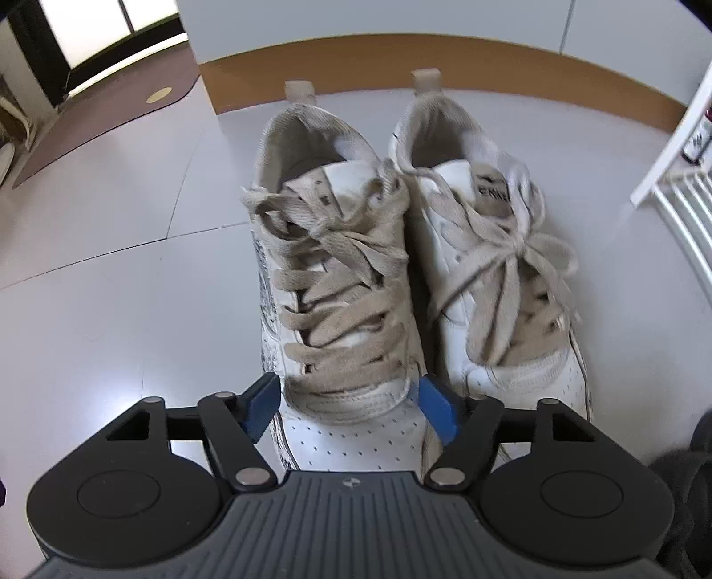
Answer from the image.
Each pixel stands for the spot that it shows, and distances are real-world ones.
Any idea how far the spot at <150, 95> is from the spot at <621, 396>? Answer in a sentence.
In the real scene, the spot at <150, 95> and the spot at <621, 396> are separated by 82.7 cm, point to point.
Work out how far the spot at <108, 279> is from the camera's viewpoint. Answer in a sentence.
The camera sees the spot at <108, 279> at a depth of 27.7 cm.
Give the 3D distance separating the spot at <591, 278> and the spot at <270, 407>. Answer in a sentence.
The real-world distance between the spot at <591, 278> and the spot at <270, 407> is approximately 28.5 cm.
